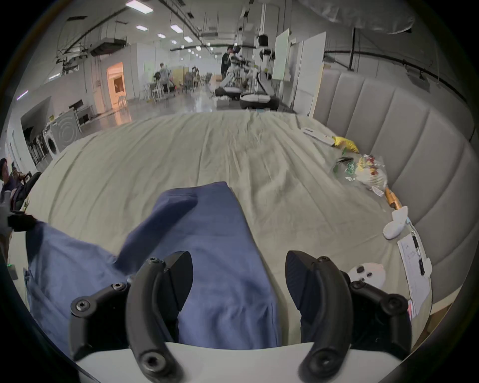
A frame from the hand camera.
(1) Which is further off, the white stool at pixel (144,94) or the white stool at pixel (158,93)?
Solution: white stool at pixel (144,94)
